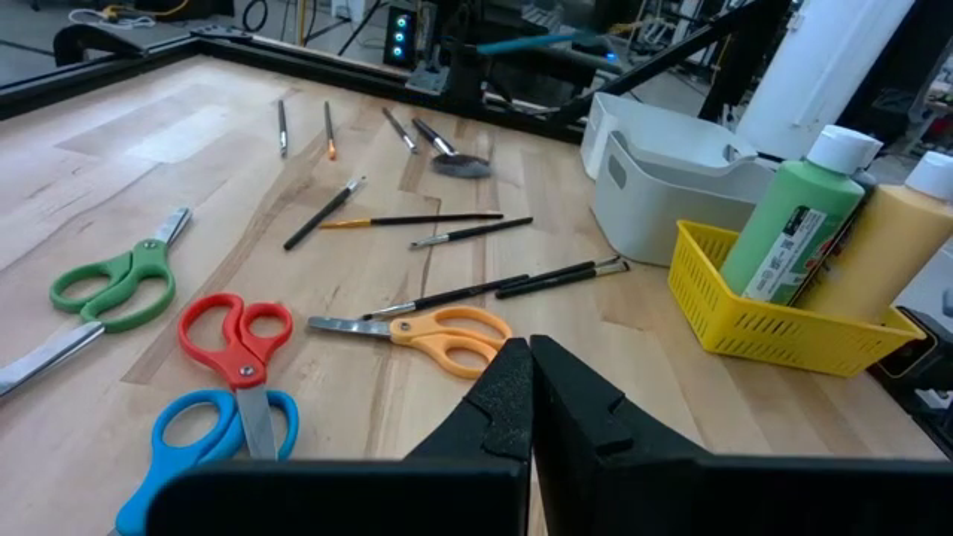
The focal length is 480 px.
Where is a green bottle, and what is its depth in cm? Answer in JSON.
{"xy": [812, 198], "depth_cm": 29.5}
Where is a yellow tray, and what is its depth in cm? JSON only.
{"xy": [746, 328], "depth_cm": 33.0}
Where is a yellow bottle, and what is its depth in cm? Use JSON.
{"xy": [901, 230], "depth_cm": 29.8}
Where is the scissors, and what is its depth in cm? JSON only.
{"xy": [419, 332], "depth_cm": 29.1}
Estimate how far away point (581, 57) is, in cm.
106.7
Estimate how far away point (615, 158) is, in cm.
47.3
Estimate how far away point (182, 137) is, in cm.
44.2
